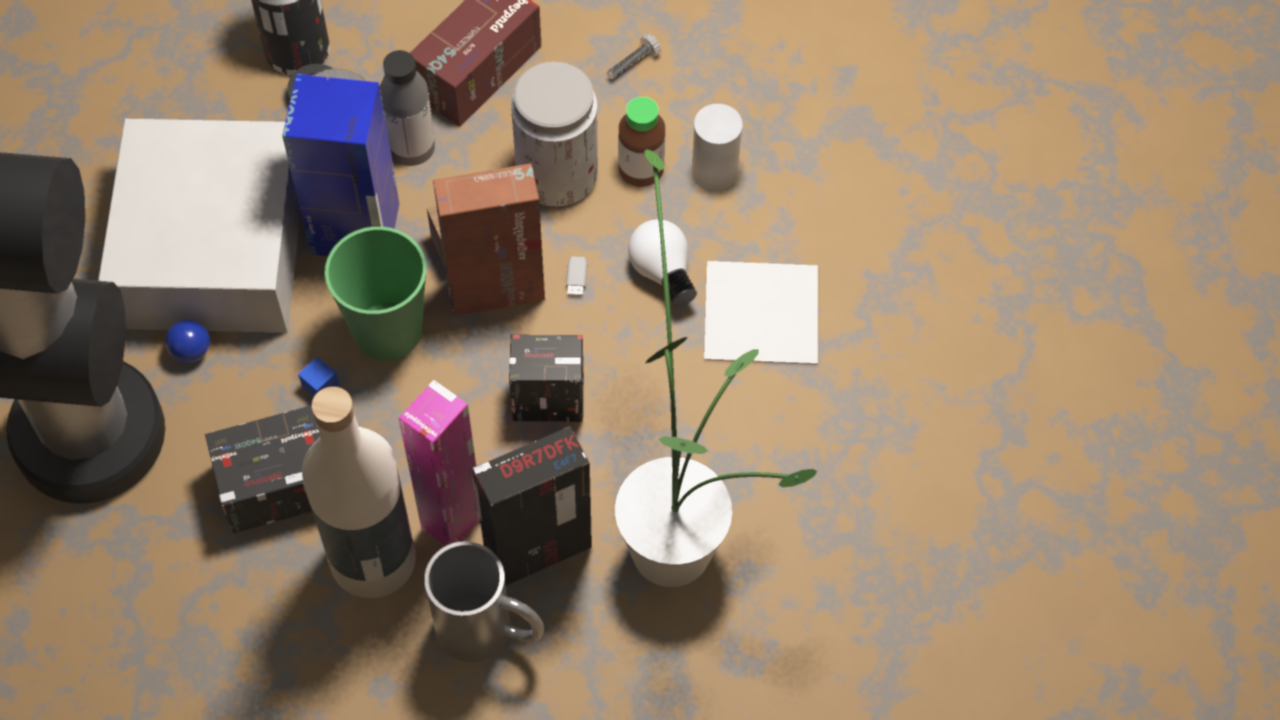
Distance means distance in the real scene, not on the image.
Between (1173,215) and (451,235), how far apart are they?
709 millimetres

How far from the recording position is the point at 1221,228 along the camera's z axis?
2014 millimetres

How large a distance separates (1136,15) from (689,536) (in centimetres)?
78.0

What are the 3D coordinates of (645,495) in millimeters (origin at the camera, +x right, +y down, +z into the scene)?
(5, 116, 1777)

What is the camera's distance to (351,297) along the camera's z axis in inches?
75.64

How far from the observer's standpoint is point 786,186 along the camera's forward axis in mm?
2032

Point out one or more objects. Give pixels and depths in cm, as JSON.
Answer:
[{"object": "tile", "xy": [762, 312], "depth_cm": 196.1}, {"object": "box", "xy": [339, 158], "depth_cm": 183.3}]

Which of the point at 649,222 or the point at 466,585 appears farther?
the point at 649,222

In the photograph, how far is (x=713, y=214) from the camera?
6.613 ft

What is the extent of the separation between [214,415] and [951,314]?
0.692 metres

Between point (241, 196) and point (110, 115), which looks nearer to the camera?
point (241, 196)

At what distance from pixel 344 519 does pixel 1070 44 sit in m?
0.922

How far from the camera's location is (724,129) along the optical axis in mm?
1963

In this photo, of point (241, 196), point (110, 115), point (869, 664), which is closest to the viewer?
point (869, 664)

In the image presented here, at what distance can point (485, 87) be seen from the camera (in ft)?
6.740

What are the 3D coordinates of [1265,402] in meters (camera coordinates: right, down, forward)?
(0.578, 0.039, 1.926)

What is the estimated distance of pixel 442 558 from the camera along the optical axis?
173.6 cm

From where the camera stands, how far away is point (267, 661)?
179.8 cm
